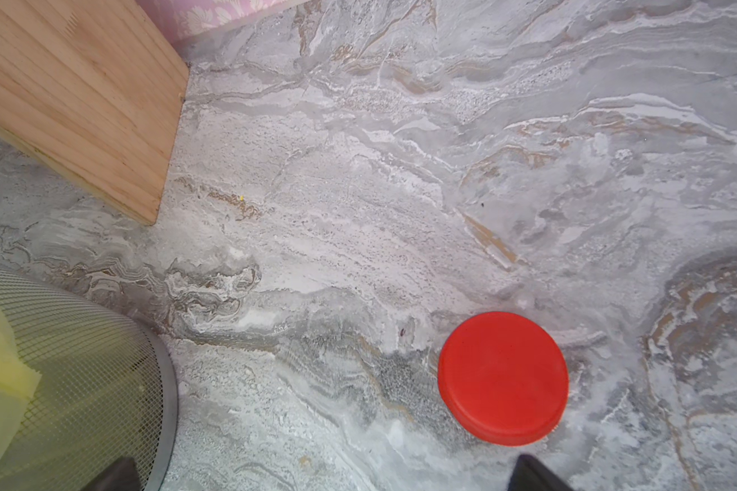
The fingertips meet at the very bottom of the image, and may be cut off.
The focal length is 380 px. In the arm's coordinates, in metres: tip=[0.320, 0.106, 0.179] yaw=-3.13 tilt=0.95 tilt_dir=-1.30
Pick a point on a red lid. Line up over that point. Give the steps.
Red lid: at (503, 375)
Where the gripper would land: (412, 464)
Error right in the image ≈ 0.059 m
Error up in the image ≈ 0.043 m
Image right, in the arm's axes = (cos(yaw), sin(yaw)) = (cos(-3.13), sin(-3.13)) = (-1.000, -0.012)
Image up, in the arm's axes = (-sin(yaw), cos(yaw)) = (0.012, -1.000)
Move = error right × image right + error up × image up = 0.059 × (-1.000, -0.012) + 0.043 × (0.012, -1.000) = (-0.058, -0.044) m
Goal = tip + move = (0.320, 0.106) + (-0.058, -0.044) = (0.262, 0.062) m
Length of the move = √((-0.058)² + (-0.044)²) = 0.073 m
Lined up before the move (within 0.02 m)? 0.073 ≥ 0.02, so no
